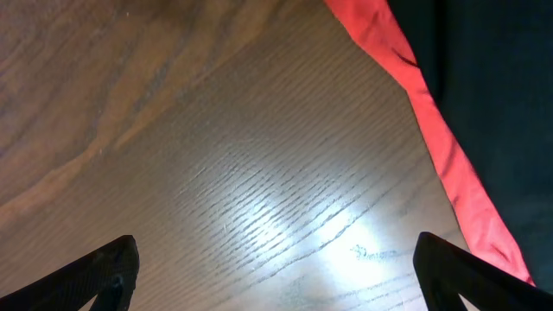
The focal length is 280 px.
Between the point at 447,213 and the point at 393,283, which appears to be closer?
the point at 447,213

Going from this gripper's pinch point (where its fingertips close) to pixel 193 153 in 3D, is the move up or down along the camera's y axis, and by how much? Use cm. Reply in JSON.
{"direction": "up", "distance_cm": 3.6}

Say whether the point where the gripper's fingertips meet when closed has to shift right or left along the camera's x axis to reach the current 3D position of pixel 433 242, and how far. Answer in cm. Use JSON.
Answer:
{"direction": "right", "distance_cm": 4.9}

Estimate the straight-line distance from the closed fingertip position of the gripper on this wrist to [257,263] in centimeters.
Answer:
16.2

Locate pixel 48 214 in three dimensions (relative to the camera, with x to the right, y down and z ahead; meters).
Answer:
(-0.184, 0.049, 0.227)

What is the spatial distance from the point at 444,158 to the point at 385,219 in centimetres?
6.6

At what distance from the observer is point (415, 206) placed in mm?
228

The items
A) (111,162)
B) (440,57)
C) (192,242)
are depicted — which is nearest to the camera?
(440,57)

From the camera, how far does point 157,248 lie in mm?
238

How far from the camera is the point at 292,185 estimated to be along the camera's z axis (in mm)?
221

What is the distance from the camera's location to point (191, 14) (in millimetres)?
181

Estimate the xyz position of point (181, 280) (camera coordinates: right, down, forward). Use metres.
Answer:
(-0.082, 0.113, 0.249)

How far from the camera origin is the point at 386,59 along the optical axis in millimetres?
192

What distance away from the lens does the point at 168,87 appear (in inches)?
7.72

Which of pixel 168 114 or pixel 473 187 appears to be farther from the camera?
pixel 473 187

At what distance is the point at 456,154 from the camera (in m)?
0.214

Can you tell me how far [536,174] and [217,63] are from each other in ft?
0.846

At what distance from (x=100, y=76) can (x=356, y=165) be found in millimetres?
196

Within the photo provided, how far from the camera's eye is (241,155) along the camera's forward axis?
0.697 ft

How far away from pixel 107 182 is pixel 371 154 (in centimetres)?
20.6

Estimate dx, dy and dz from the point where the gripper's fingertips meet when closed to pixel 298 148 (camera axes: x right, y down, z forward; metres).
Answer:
(0.019, -0.040, 0.116)

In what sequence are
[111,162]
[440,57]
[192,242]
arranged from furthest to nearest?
[192,242], [111,162], [440,57]

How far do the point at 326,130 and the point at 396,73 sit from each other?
0.062 m

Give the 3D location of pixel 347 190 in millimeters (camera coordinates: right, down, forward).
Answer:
(59, 29, 223)

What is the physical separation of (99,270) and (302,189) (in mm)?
163

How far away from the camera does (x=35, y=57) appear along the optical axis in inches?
7.43

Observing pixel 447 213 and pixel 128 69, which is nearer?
pixel 128 69
